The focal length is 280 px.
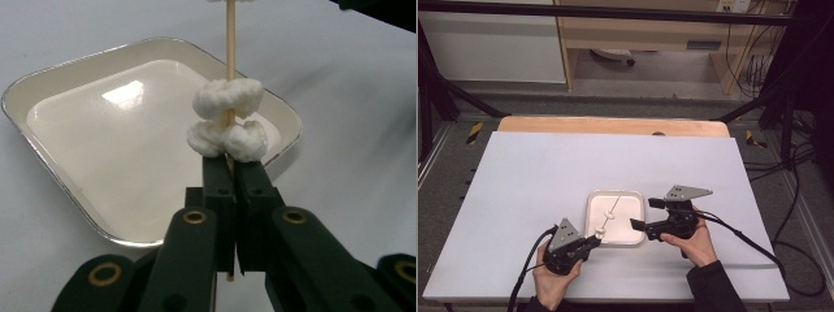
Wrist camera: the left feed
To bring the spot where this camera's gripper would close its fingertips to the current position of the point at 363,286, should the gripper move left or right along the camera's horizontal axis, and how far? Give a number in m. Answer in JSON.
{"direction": "right", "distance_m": 0.020}

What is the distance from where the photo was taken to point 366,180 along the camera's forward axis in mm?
190

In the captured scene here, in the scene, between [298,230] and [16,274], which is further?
[16,274]

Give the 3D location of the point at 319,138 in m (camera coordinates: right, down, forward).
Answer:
(0.082, -0.013, 0.212)

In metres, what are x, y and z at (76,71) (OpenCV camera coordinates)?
(-0.095, -0.061, 0.200)

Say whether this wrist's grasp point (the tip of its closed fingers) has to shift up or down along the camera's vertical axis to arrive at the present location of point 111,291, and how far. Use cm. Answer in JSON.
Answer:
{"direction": "down", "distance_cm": 1.8}

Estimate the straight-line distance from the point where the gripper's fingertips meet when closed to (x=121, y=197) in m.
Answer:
0.065

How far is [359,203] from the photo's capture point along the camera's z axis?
175 mm

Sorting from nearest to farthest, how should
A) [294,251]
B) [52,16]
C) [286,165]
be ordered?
[294,251]
[286,165]
[52,16]

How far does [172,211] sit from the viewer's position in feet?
0.489

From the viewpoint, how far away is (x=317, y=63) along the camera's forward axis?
11.55 inches

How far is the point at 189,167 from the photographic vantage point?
171mm

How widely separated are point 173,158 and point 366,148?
143 mm

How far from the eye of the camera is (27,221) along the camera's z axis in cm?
13.5

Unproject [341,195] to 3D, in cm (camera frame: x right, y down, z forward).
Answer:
(8.3, 2.5, 17.8)

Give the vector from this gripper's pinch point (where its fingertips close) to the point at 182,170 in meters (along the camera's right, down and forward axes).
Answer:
(-0.021, 0.001, 0.055)

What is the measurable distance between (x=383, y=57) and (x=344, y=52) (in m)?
0.045

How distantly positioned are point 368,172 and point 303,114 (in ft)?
0.211

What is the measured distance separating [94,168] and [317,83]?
0.693 feet

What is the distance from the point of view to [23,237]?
5.10 inches

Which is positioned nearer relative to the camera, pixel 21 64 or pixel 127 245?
pixel 127 245

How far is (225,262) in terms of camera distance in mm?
76

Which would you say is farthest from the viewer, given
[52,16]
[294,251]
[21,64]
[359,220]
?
[52,16]

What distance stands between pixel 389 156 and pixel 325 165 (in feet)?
0.183

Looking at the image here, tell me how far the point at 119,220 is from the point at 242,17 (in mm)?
300

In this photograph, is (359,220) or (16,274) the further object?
(359,220)

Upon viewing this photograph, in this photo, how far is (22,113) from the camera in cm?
17.5
